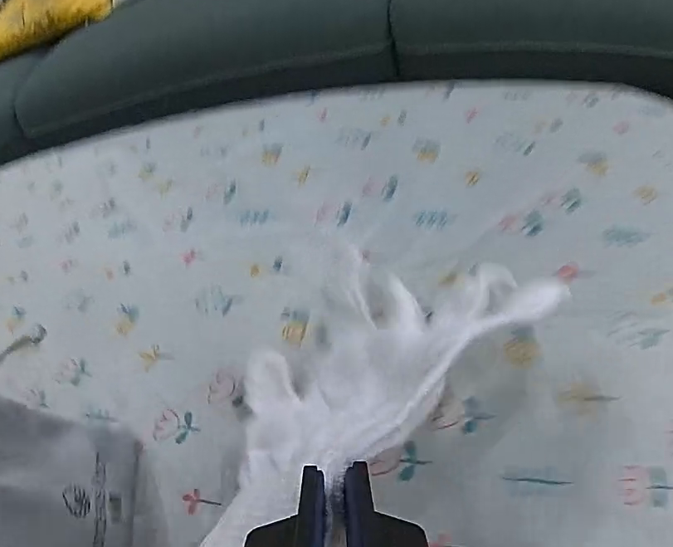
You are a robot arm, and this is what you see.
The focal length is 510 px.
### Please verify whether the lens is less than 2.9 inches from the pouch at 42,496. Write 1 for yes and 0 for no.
0

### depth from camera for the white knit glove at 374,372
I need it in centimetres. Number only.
18.5

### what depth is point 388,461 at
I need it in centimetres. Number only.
17.9

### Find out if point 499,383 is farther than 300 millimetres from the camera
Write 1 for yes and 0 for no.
0

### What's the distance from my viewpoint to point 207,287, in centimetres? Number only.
25.7

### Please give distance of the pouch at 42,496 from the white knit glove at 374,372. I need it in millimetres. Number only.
133

